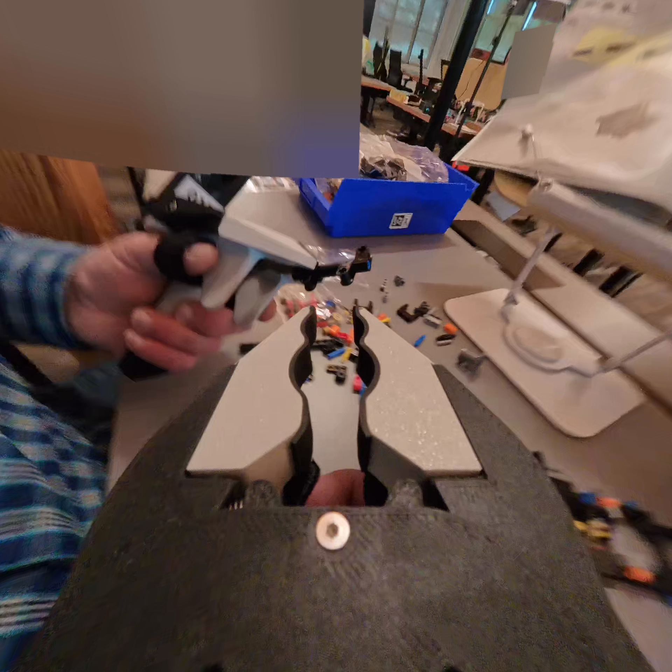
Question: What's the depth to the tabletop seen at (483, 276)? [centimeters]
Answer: 49.9

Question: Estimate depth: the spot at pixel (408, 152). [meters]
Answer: 0.570

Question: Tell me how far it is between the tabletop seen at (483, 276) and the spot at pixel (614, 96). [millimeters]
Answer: 259

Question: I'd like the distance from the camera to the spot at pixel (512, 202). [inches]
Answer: 12.6

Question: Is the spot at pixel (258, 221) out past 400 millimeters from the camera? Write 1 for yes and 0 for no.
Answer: 1

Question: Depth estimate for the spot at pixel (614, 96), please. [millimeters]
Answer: 275

